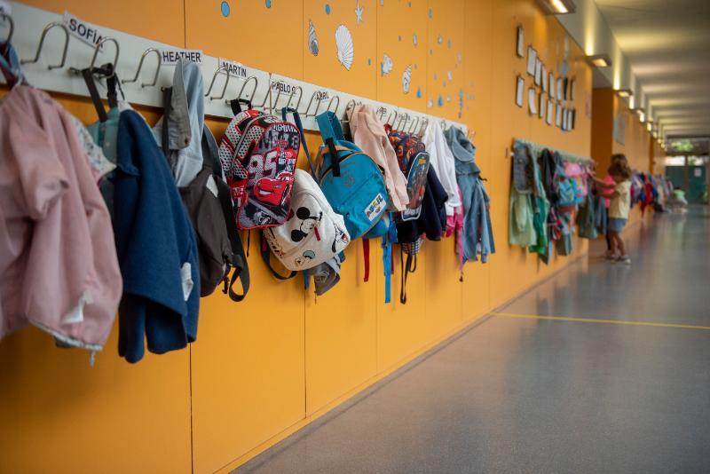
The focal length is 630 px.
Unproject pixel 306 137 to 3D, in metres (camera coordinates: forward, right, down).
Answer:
(2.76, -0.21, -0.44)

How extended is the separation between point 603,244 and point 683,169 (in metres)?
26.7

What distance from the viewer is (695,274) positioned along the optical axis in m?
7.52

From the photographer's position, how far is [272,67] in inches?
99.6

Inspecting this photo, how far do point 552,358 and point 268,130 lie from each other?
266 centimetres

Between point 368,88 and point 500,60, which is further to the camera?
point 500,60

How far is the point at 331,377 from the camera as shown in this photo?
9.96 feet

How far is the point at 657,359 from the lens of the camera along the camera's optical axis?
3951 mm

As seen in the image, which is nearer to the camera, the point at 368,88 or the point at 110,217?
the point at 110,217

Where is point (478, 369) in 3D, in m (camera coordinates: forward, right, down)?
(3.71, 0.73, 0.78)

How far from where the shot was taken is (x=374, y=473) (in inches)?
94.4

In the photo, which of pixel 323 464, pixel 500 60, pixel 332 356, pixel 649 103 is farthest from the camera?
pixel 649 103

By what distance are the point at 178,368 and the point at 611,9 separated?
10.1m

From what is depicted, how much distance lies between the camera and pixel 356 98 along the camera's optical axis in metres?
3.11

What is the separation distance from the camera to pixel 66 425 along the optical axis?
1748mm

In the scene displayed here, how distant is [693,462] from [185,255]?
2.14 m

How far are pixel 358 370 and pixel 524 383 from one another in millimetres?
942

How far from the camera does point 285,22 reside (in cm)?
259

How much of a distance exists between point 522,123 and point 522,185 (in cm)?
77

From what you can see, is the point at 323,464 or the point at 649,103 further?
the point at 649,103

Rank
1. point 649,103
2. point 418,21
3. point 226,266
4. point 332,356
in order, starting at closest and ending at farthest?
point 226,266 → point 332,356 → point 418,21 → point 649,103

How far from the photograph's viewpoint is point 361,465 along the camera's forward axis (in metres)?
2.46

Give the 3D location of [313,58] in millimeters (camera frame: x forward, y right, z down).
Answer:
(2801, -183, -793)
